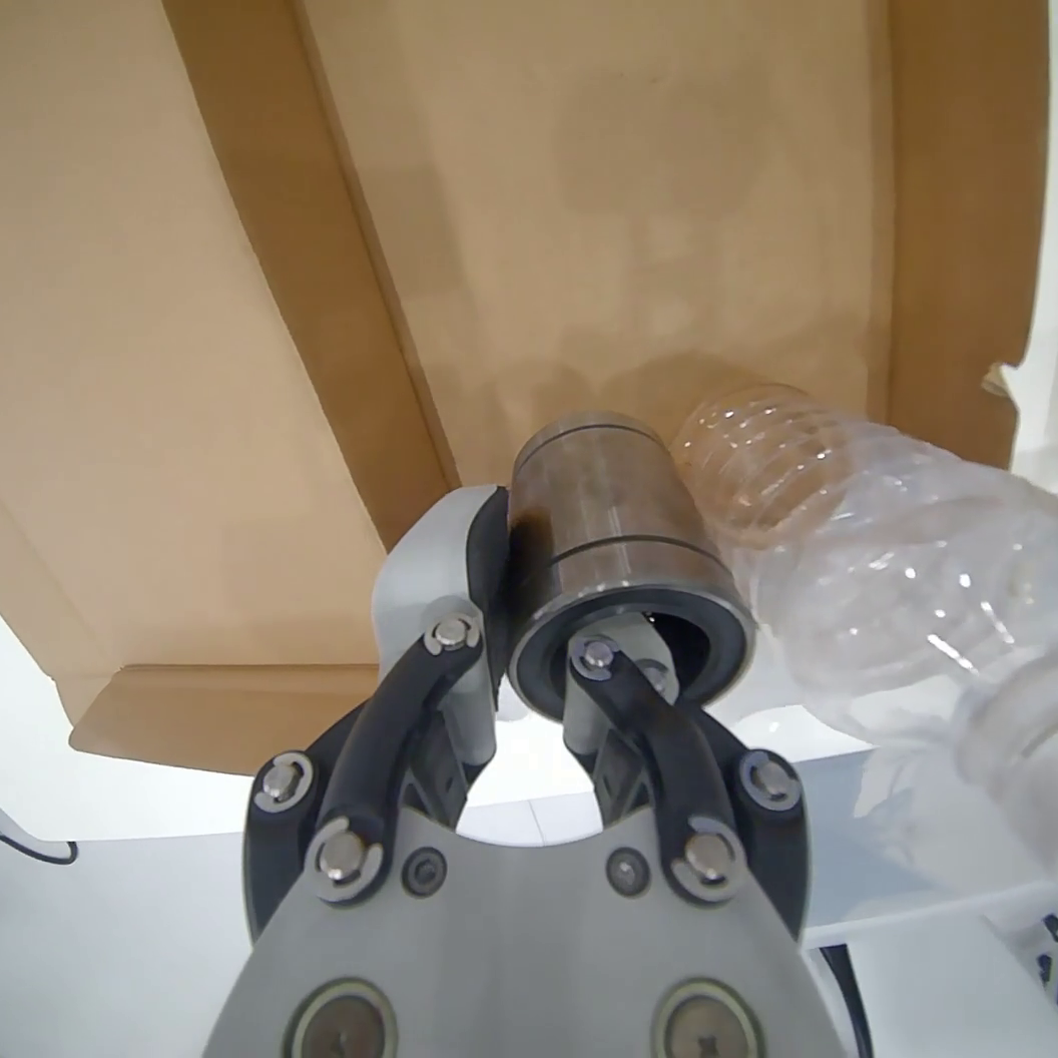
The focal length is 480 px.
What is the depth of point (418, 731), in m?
0.080
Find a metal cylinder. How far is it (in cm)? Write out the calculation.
Position in the image: (605, 523)
Edges: (511, 571), (716, 551)
Size in the image = √((716 − 511)² + (571 − 551)²) = 206 px
Actual size ≈ 5.1 cm
Distance from the camera = focal length × actual size / size in the image = 480 × 5.1 / 206 = 11.9 cm
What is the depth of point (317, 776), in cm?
7.5
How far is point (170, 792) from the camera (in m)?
0.354
